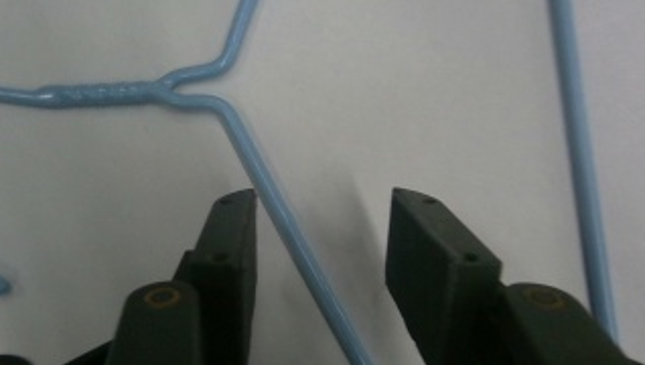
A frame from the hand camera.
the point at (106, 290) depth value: 12cm
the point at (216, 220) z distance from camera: 8cm
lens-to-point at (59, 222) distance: 12cm
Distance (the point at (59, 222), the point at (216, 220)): 6cm
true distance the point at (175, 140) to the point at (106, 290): 5cm
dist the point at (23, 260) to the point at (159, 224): 4cm
